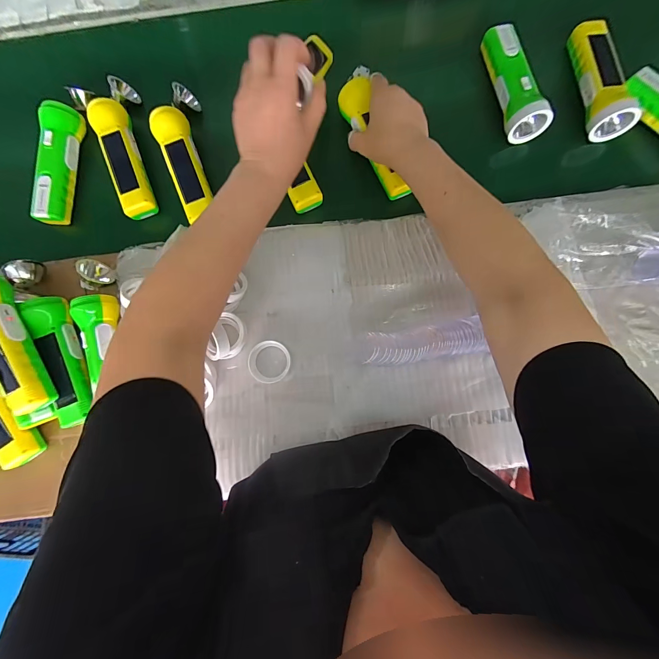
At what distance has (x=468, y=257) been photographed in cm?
32.5

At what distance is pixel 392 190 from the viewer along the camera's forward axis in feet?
1.349

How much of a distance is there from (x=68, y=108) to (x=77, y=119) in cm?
1.3

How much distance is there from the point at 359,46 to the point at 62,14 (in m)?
0.440

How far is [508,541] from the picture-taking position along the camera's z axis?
17.6 cm

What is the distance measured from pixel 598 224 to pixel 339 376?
363 millimetres

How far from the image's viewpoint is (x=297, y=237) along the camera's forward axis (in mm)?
423

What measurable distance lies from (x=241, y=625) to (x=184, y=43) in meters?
0.885

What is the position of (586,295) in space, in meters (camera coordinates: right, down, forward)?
(0.336, -0.044, 0.406)

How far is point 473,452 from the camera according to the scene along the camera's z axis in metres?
0.379

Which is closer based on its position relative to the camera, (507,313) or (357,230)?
(507,313)

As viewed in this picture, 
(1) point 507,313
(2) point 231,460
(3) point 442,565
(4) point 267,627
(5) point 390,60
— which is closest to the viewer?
(4) point 267,627

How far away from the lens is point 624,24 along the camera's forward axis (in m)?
0.596

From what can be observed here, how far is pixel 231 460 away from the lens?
38.0 centimetres

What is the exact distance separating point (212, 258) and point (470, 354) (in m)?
0.326

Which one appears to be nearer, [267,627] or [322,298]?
[267,627]

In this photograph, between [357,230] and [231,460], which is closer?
[231,460]

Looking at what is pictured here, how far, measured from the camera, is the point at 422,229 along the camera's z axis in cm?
41.7

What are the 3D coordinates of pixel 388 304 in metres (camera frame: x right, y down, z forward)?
(0.078, -0.033, 0.411)

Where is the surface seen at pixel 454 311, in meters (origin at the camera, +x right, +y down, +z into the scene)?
(0.163, -0.023, 0.406)

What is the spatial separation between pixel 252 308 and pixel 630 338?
491mm

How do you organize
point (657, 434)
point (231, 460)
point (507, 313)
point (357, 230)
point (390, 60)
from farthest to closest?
point (390, 60) > point (357, 230) > point (231, 460) > point (507, 313) > point (657, 434)

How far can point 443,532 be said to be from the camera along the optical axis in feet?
0.570
